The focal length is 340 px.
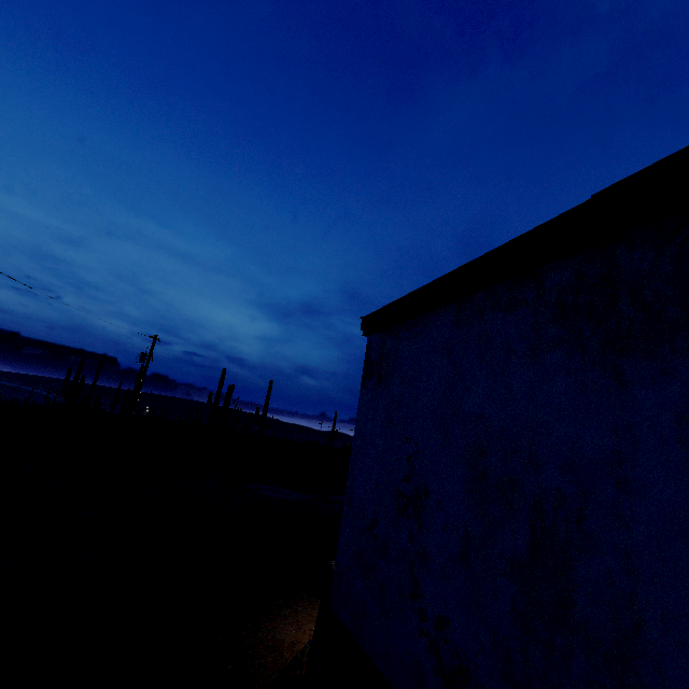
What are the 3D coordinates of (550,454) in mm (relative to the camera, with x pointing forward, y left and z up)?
(2016, -1206, -646)

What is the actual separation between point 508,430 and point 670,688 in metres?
1.25

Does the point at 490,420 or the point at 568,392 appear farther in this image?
the point at 490,420

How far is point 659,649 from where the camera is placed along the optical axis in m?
1.42

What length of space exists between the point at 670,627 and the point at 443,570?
54.0 inches

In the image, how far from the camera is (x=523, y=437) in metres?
2.20

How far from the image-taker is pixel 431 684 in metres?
2.38

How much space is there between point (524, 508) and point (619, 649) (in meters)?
0.67

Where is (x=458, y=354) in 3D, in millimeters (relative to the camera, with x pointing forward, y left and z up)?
(2945, -971, -87)

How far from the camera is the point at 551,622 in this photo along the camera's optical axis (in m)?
1.80

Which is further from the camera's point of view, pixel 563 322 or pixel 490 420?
pixel 490 420

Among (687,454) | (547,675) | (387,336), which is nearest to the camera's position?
(687,454)

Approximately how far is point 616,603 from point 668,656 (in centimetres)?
21

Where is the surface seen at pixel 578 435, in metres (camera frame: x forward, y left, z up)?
(1.90, -1.29, -0.50)

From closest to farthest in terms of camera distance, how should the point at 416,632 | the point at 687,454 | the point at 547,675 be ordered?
the point at 687,454 → the point at 547,675 → the point at 416,632

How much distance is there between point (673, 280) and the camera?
168cm

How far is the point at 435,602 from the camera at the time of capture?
2.52 metres

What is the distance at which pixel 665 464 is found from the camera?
1.54m

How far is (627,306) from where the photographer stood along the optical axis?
1.84 m

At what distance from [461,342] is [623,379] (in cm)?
127

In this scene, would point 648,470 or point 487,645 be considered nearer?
point 648,470

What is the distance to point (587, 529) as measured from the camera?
175 cm

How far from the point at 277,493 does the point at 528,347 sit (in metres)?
17.9
